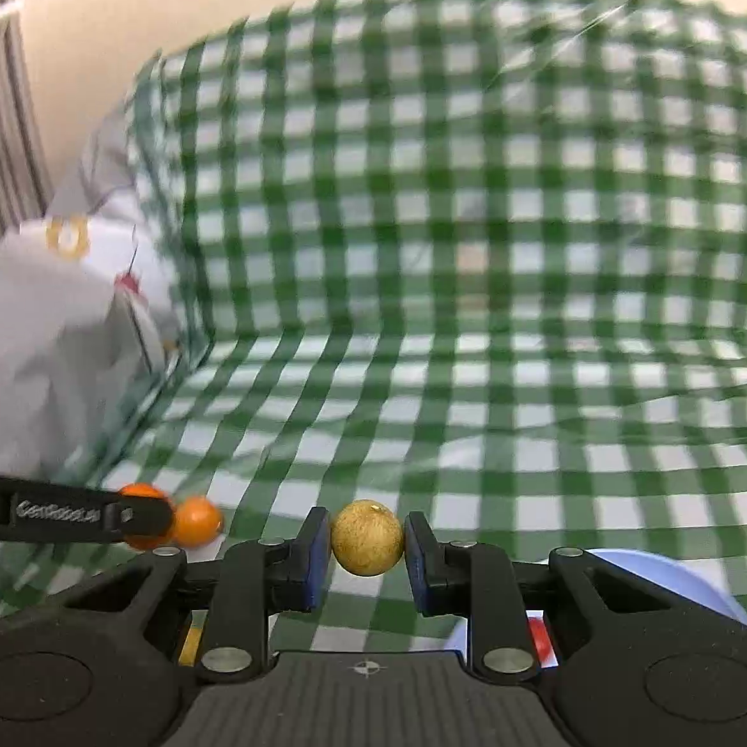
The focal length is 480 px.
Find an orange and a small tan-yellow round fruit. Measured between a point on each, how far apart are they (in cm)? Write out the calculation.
Orange: pixel (197, 518), depth ≈ 33.2 cm
Small tan-yellow round fruit: pixel (367, 539), depth ≈ 12.8 cm
Offset in the image plane ≈ 13.5 cm
Depth offset = 33.2 − 12.8 = 20.4 cm
Distance = √(offset in the image plane² + depth offset²) = √(13.5² + 20.4²) = 24.5 cm
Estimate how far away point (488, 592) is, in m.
0.077
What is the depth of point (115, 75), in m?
0.636
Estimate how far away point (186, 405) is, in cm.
49.9
